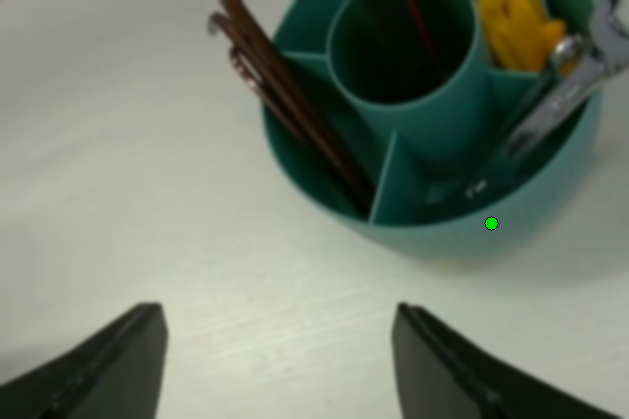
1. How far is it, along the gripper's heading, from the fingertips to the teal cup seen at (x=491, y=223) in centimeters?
9.1 cm
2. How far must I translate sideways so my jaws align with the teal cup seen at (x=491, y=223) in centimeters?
right: 8.8 cm
